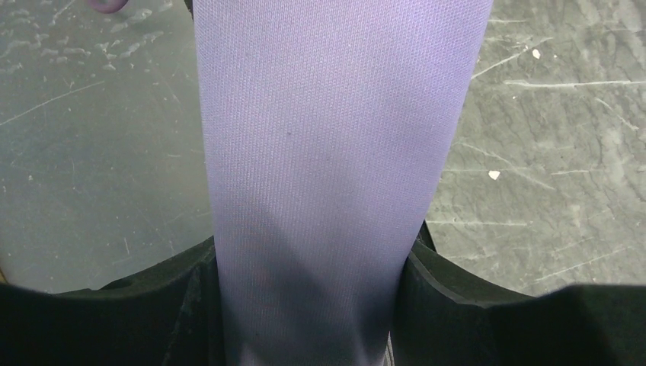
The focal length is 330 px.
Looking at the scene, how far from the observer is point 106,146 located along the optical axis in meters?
0.329

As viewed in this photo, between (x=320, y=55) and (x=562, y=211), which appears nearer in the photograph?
(x=320, y=55)

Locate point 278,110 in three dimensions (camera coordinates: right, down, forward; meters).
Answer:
(-0.011, -0.016, 0.072)

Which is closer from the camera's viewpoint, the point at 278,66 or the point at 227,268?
the point at 278,66

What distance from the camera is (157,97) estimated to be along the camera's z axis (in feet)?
1.022

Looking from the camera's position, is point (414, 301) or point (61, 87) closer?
point (414, 301)

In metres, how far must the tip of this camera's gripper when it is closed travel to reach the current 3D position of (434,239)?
0.207

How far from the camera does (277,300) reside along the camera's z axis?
0.296 feet

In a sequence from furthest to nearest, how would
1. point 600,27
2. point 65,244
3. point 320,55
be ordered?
point 65,244
point 600,27
point 320,55

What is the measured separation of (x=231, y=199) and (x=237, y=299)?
0.031 metres

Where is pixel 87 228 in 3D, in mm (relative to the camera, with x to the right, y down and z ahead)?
(-260, 51, 353)

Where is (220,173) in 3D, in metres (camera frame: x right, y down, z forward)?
(-0.026, -0.002, 0.080)

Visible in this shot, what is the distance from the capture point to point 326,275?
8.8cm

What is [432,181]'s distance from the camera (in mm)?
87

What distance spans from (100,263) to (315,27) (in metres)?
0.406

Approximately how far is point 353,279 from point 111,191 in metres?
0.342

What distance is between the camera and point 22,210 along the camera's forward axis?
356 millimetres

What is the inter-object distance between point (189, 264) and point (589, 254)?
0.363 meters

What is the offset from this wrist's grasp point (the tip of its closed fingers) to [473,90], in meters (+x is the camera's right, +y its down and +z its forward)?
(0.131, -0.098, 0.137)

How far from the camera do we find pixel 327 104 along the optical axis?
0.072 meters

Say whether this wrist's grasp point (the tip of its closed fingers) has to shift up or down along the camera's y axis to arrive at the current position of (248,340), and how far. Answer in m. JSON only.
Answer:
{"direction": "down", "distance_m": 0.028}

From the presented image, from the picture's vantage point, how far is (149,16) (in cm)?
29.5

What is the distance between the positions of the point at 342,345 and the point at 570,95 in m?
0.298

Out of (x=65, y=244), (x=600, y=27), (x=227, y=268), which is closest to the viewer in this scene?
(x=227, y=268)

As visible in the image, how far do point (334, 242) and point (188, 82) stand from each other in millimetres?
279

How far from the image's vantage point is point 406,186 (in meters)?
0.083

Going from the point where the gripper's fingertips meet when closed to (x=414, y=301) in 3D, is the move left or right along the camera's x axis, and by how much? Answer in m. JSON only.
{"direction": "right", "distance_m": 0.027}
